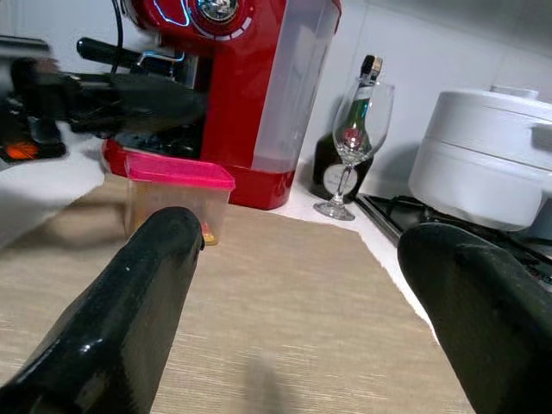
### What's the range from the camera to the dark bottle located at (324, 162)?
0.595 m

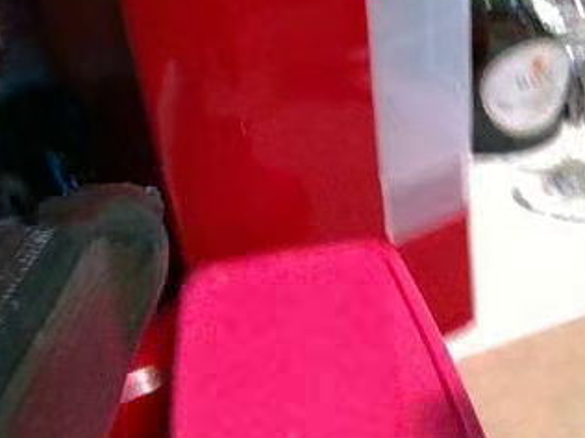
### What's the range from the camera to the pink lid located at (319, 396)?
0.175 m

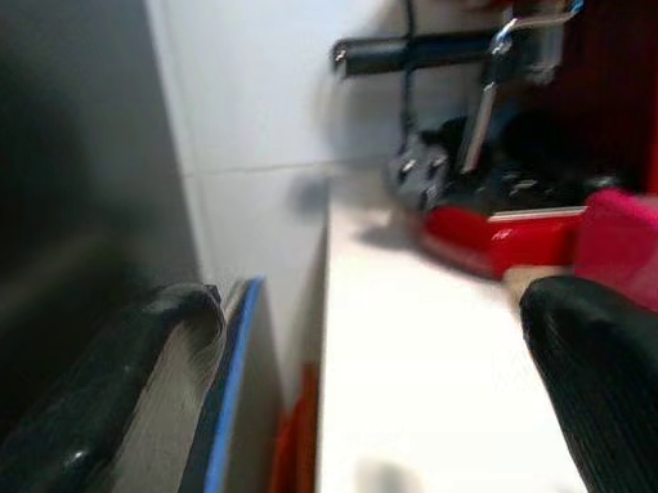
### What's the range from the camera to the white countertop located at (429, 442)?
0.209 m

